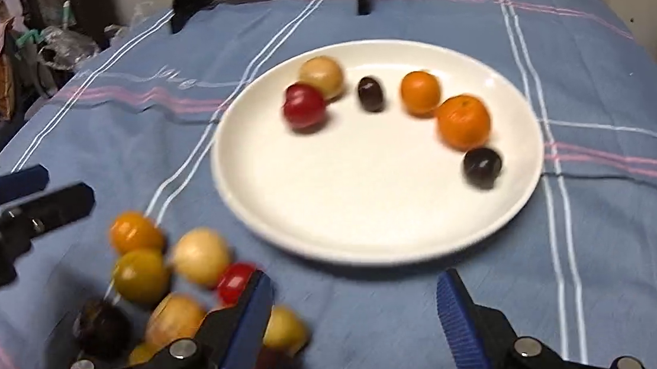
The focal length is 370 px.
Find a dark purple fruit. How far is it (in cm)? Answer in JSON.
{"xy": [480, 163], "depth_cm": 24.4}
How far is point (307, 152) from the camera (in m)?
0.29
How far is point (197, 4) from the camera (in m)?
0.59
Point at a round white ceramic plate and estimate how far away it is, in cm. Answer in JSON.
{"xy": [372, 190], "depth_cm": 26.4}
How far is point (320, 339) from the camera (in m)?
0.19
